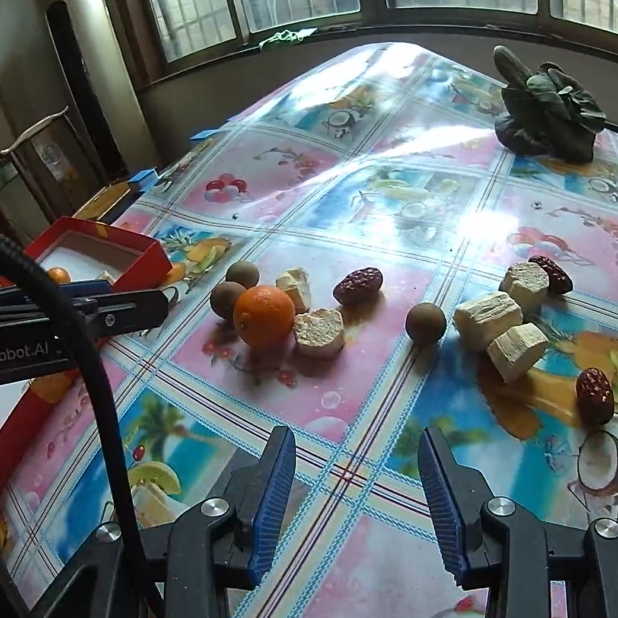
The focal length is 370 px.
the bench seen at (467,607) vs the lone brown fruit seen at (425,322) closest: The bench.
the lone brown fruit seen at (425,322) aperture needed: 2.1 cm.
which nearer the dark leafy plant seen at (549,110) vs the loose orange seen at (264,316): The loose orange.
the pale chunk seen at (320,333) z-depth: 19.0 cm.
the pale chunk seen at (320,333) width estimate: 2.7 cm.
